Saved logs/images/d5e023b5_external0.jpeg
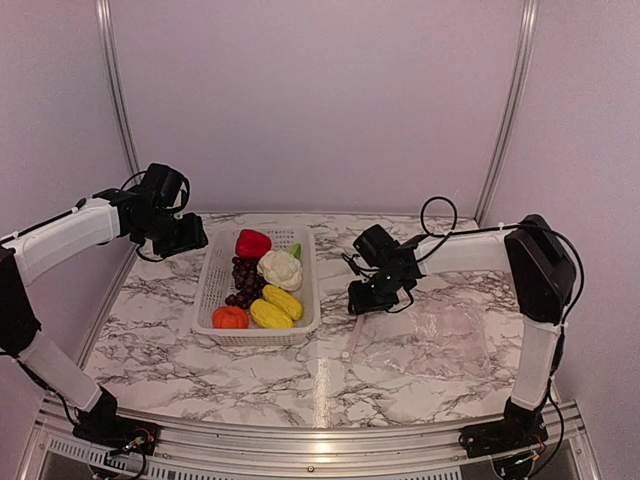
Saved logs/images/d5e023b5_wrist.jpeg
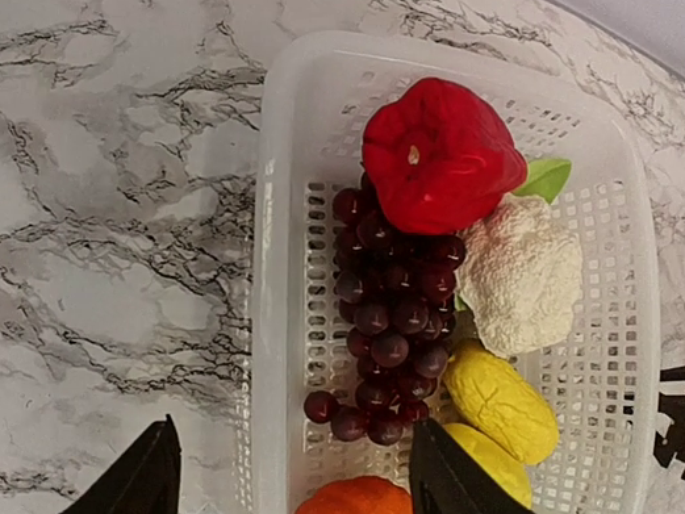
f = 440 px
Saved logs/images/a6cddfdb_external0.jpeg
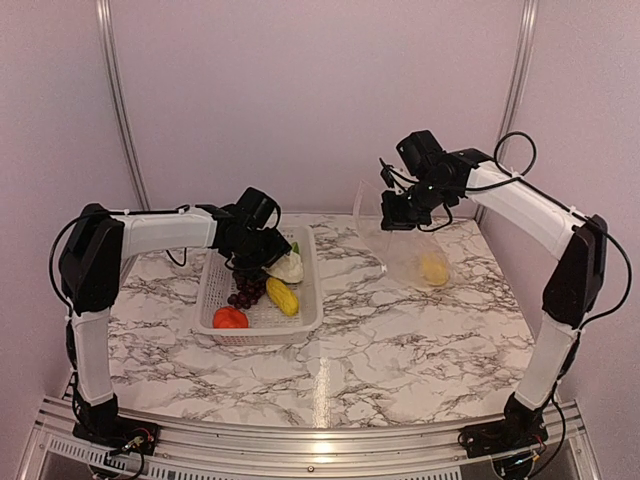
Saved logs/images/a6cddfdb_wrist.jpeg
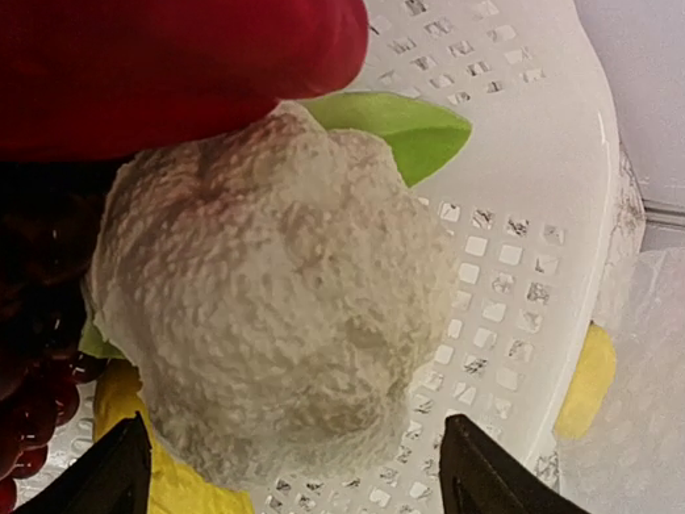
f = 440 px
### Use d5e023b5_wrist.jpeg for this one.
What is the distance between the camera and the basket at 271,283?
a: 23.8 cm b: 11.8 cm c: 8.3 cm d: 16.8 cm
d: 16.8 cm

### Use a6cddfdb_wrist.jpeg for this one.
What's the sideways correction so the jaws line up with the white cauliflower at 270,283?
0.4 cm to the left

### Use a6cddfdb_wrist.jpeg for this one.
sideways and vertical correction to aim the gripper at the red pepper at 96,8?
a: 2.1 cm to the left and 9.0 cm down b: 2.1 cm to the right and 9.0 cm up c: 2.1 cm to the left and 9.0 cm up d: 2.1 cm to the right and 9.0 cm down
c: 2.1 cm to the left and 9.0 cm up

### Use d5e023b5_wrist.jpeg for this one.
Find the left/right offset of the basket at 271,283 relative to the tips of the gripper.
0.8 cm to the left

